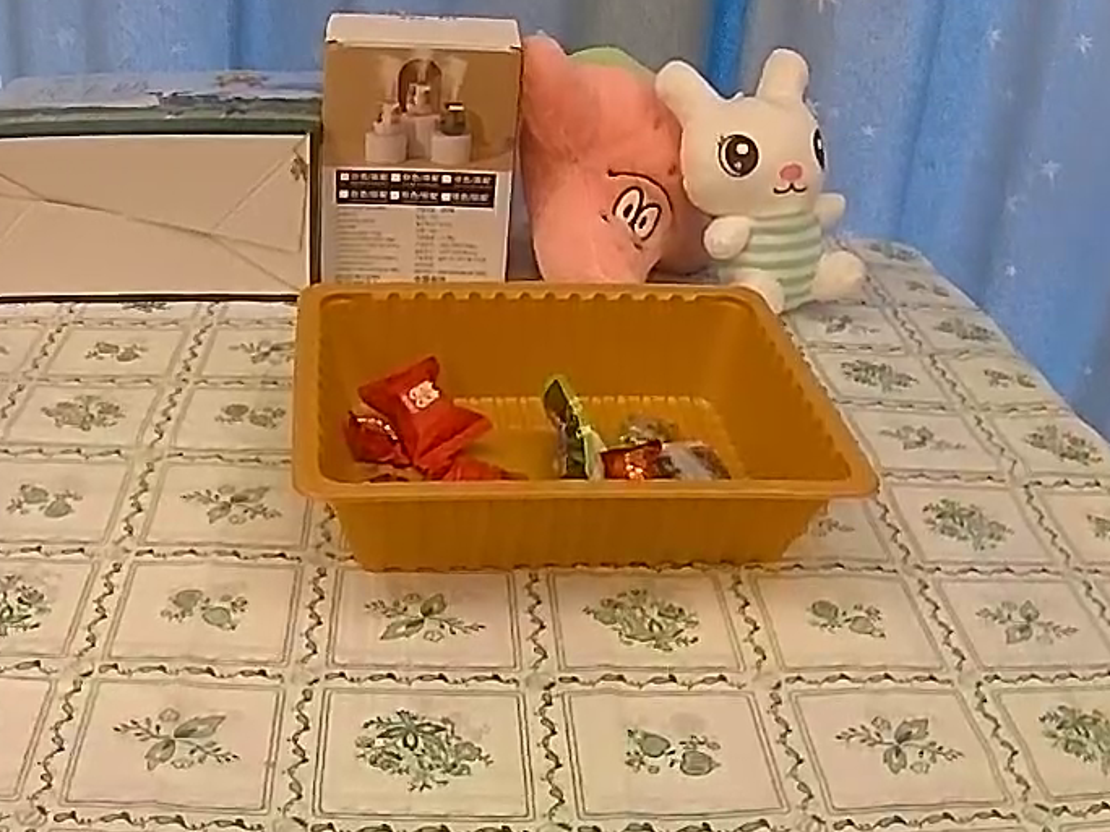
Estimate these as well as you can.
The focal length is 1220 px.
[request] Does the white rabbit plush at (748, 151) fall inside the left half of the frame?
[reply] No
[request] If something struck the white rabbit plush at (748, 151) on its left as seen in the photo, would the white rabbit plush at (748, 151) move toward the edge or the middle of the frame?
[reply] The edge
